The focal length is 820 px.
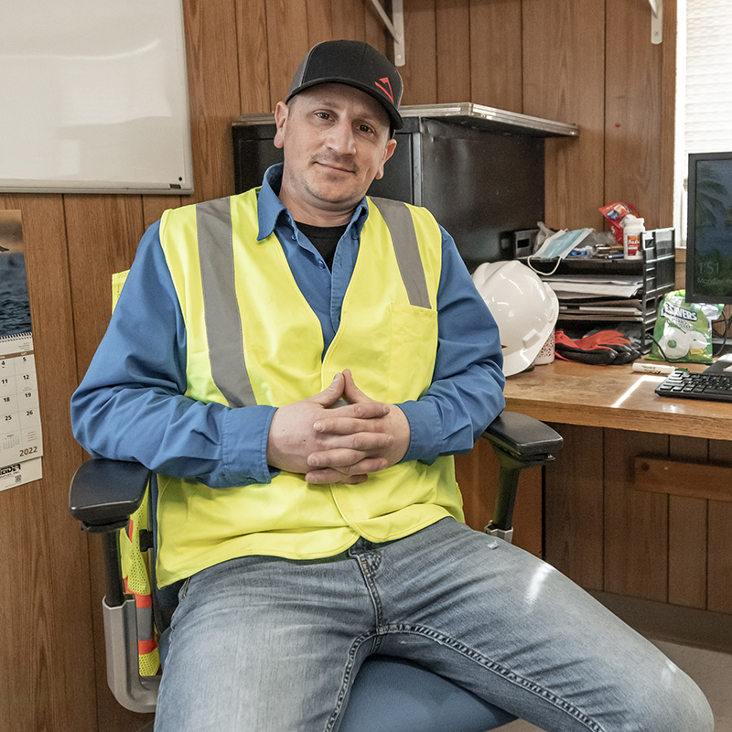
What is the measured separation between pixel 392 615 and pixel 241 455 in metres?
0.31

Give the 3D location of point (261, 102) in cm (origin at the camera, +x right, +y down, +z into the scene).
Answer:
(-26, -64, 200)

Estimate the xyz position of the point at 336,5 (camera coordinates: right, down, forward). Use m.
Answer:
(-0.08, -1.00, 2.26)

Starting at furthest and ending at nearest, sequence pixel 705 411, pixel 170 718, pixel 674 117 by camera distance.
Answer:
pixel 674 117, pixel 705 411, pixel 170 718

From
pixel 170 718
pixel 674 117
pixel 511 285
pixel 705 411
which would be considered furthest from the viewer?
pixel 674 117

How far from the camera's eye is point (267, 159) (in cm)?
187

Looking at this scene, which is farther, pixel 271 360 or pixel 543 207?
pixel 543 207

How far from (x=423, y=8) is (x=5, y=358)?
170cm

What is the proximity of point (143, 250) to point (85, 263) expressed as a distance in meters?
0.34

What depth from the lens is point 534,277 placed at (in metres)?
1.91

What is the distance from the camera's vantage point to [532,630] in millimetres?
1108

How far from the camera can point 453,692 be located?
1.09 meters

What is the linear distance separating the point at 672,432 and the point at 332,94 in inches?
33.3

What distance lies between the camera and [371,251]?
4.64 ft

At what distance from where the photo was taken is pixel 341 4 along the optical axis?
2287 millimetres

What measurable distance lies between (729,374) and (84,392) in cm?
123

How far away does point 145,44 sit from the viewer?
1.64 metres

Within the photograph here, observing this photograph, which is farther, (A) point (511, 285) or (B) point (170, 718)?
(A) point (511, 285)

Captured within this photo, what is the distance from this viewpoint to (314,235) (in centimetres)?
145

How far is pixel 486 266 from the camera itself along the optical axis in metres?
1.93

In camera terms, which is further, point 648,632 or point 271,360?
point 648,632

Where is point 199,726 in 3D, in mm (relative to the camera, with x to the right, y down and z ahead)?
(-186, 404, 920)

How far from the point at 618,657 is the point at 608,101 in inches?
66.9
